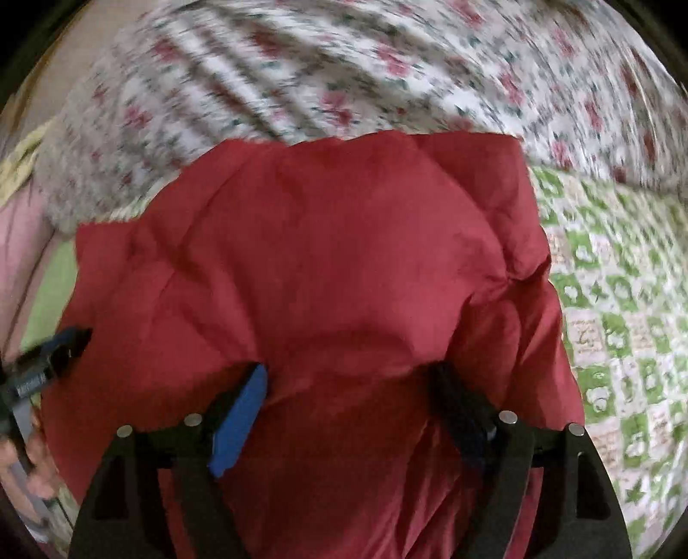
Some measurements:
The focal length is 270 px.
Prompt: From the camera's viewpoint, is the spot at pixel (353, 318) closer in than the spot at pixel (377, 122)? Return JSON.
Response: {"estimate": true}

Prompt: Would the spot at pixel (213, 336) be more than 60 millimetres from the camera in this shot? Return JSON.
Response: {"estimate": true}

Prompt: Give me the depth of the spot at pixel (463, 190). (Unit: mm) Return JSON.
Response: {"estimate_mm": 115}

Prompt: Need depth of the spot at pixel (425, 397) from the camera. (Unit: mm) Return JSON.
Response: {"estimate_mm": 98}

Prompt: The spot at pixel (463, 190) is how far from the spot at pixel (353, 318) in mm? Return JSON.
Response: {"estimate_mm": 83}

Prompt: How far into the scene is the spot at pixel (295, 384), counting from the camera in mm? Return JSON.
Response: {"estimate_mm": 102}

